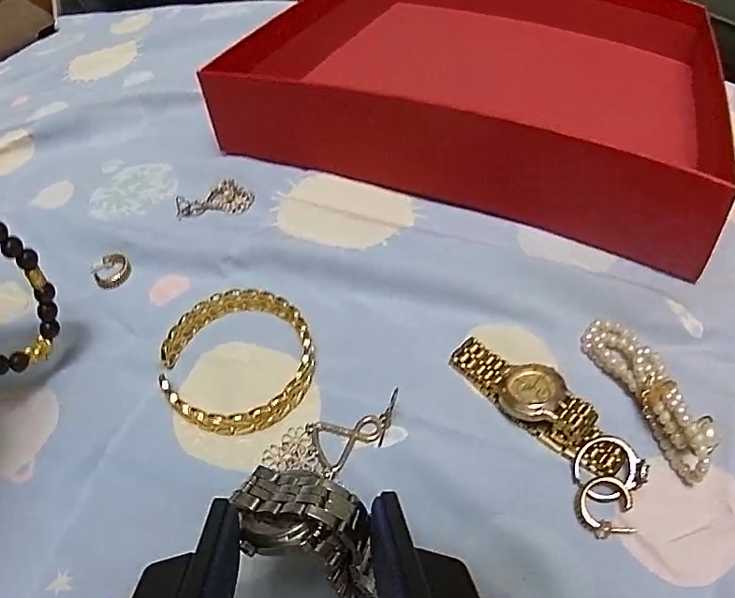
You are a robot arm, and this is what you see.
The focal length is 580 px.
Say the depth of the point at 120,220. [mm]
265 millimeters.
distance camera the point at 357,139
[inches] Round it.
10 inches.
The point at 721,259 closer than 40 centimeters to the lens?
Yes.
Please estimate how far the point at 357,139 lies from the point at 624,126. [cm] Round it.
16 centimeters.
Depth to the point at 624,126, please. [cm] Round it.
29 centimeters.
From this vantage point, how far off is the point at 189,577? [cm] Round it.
8 centimeters.
